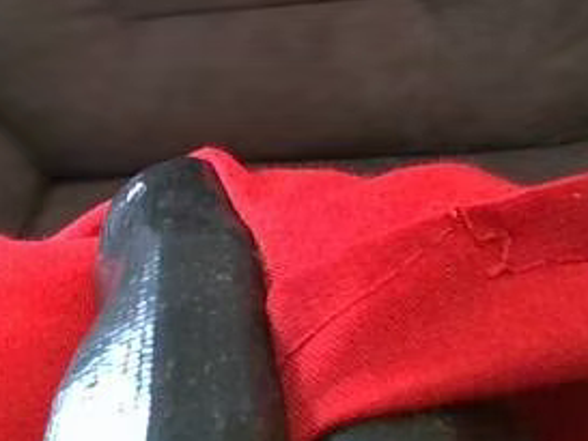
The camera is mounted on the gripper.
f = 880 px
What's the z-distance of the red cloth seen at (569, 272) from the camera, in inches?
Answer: Approximately 2.5 in
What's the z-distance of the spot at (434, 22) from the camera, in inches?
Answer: Approximately 24.7 in
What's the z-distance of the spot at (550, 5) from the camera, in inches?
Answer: Approximately 24.8 in
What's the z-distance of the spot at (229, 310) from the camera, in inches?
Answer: Approximately 2.5 in
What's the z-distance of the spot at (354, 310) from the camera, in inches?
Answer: Approximately 2.4 in
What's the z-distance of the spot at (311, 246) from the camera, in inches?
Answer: Approximately 2.9 in
